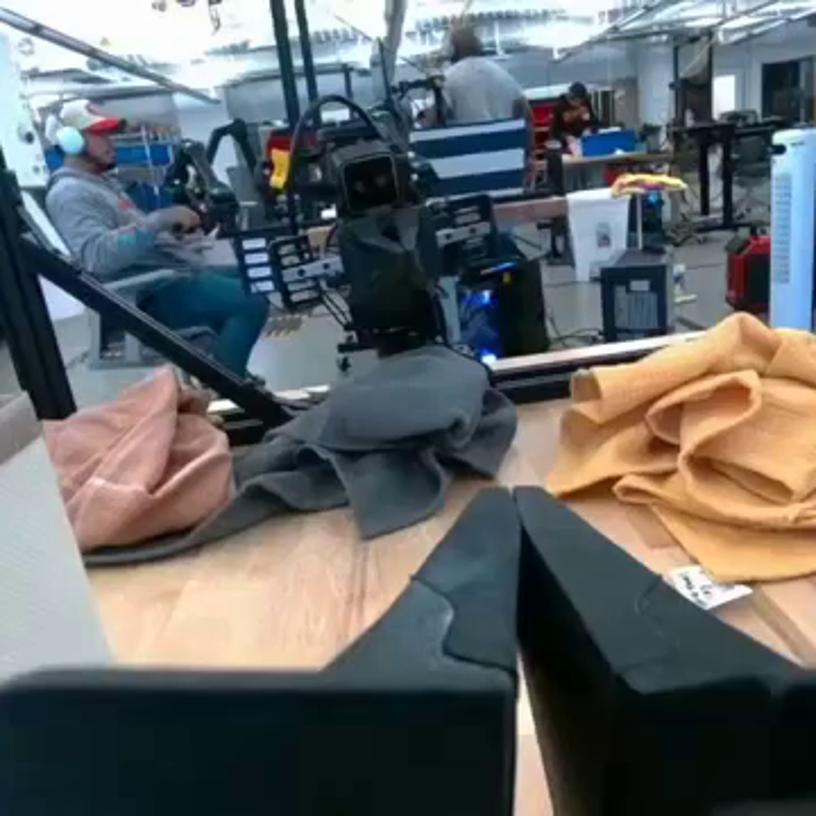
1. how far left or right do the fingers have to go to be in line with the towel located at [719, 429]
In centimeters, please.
right by 17.2 centimeters
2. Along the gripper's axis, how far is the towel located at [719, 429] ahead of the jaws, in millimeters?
349 millimeters
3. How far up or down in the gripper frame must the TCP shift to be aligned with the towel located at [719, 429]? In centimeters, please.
down by 12.6 centimeters
